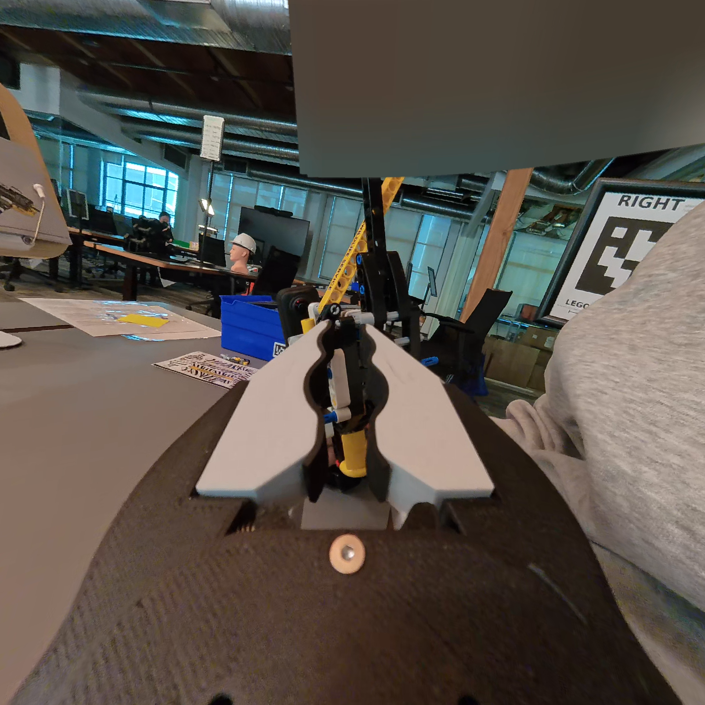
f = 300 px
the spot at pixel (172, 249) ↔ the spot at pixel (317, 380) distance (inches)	114.4
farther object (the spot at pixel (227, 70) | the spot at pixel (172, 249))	spot at pixel (227, 70)
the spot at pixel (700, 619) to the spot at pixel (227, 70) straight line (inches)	229.5
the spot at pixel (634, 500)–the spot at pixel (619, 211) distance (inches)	28.5
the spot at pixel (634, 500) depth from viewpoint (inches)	4.7
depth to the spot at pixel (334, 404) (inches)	6.3
